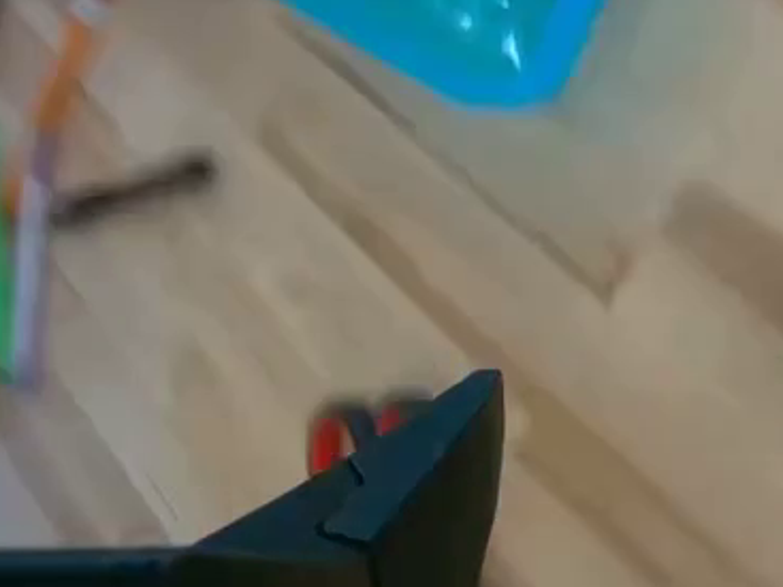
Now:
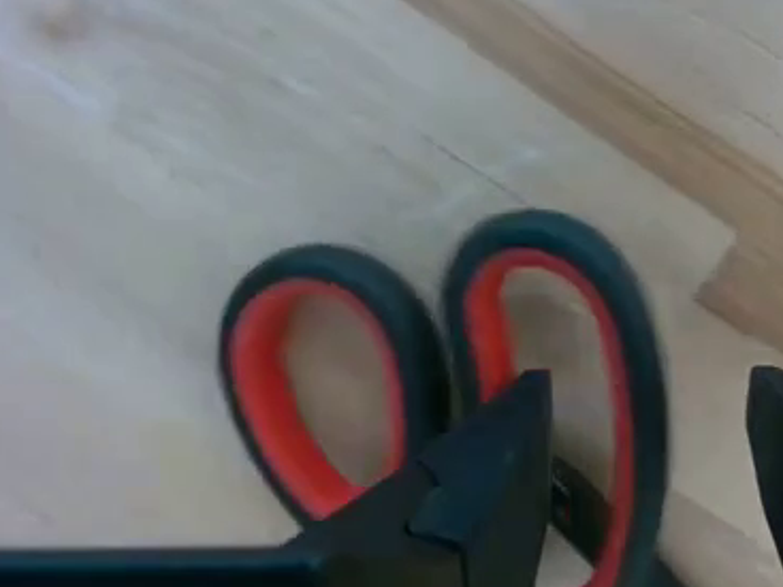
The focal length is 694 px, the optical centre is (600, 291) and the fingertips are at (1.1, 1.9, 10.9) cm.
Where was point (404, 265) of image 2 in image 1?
[372, 412]
